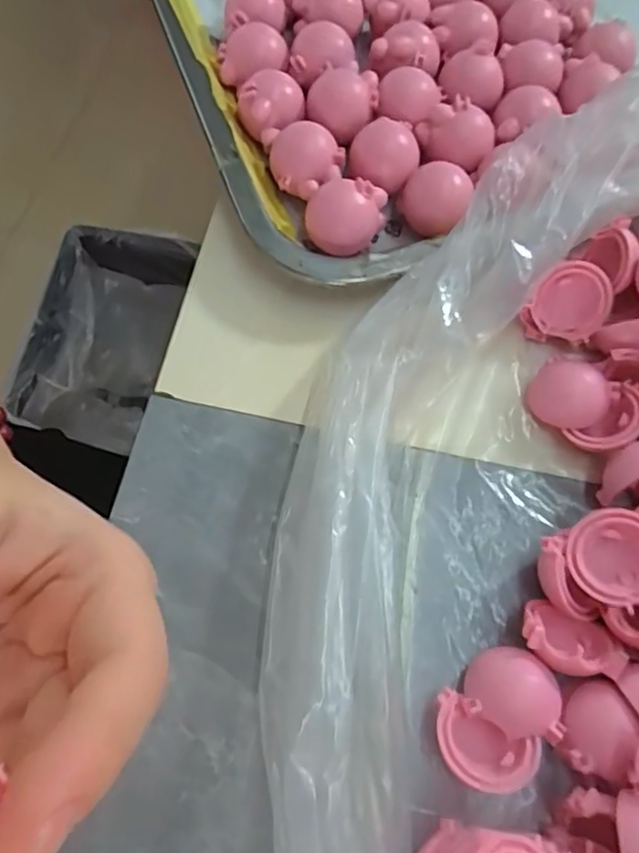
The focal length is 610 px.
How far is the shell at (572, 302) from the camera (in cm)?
24.1
